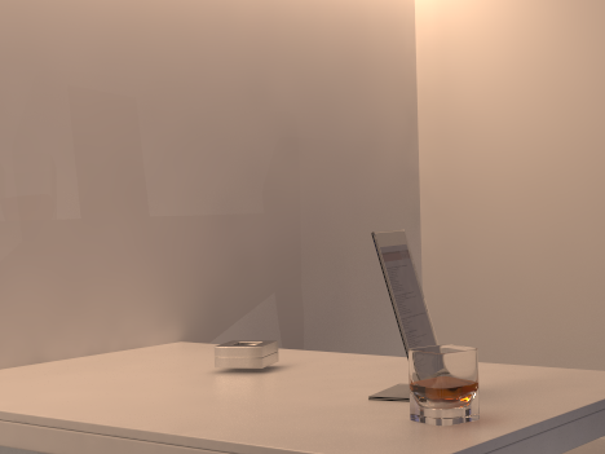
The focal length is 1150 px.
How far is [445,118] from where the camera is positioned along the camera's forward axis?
171 inches

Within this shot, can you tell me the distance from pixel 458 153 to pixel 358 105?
458 millimetres

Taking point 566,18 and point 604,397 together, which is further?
point 566,18

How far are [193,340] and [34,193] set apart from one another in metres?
0.72

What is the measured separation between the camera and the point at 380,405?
88.3 inches

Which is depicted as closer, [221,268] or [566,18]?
[221,268]

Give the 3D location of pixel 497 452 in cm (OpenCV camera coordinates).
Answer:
(32, 37, 190)

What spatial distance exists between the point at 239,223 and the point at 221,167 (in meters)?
0.19

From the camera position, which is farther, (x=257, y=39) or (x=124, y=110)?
(x=257, y=39)

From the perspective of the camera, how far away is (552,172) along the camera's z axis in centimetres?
406

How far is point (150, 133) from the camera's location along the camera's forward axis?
11.0 feet

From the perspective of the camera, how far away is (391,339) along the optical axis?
168 inches

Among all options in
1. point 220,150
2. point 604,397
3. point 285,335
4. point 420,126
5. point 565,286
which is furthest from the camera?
point 420,126

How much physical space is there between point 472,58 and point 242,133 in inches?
42.6

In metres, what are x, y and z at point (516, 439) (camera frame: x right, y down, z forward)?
(0.36, 0.36, 1.95)

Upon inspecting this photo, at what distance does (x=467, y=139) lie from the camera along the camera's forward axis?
4283 millimetres

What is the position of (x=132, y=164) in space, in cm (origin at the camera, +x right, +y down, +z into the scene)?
(-48, -18, 329)

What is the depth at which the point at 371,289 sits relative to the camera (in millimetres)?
4174

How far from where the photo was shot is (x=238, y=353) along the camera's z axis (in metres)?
2.75

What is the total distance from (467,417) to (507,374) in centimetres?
57

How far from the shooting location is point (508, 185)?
4175mm

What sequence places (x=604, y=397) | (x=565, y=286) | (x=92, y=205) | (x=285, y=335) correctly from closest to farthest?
(x=604, y=397)
(x=92, y=205)
(x=285, y=335)
(x=565, y=286)

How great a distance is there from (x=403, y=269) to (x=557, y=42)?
1.95 meters
